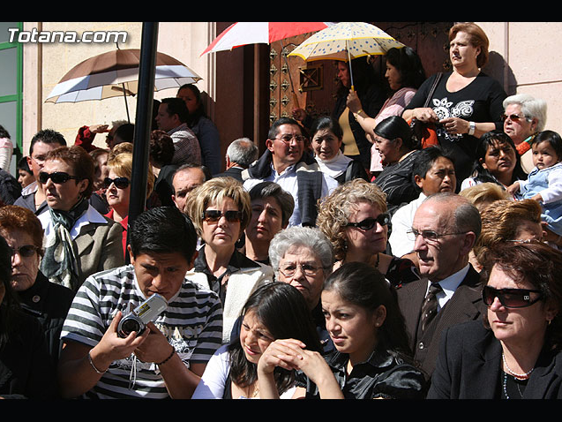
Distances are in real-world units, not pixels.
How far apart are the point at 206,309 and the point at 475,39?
4.40m

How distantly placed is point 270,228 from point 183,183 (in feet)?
3.27

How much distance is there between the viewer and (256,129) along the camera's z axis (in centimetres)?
987

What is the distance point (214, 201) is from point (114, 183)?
1.26 meters

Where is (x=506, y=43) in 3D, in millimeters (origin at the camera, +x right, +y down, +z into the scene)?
(2181, -1614, 7626)

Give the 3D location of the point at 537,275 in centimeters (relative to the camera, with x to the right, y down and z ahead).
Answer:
(103, 26, 318)

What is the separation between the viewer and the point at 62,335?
140 inches

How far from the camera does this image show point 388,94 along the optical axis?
8344 mm

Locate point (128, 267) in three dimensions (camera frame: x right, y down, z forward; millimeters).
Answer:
(-727, 271, 3763)

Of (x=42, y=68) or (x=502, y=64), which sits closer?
(x=502, y=64)

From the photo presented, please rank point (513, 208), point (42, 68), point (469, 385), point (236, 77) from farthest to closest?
point (42, 68) → point (236, 77) → point (513, 208) → point (469, 385)

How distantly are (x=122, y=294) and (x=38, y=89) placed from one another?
877 cm

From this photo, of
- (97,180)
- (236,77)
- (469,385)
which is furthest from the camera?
(236,77)

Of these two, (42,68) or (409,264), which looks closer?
(409,264)

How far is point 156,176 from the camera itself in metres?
7.19

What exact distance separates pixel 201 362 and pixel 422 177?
287cm

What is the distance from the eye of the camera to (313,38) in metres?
7.51

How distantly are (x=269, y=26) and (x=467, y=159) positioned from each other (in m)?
2.13

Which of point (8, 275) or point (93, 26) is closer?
point (8, 275)

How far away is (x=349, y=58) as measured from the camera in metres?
7.57

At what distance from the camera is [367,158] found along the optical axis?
26.0 ft

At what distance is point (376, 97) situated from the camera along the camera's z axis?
8.21m

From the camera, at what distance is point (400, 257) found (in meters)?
5.36
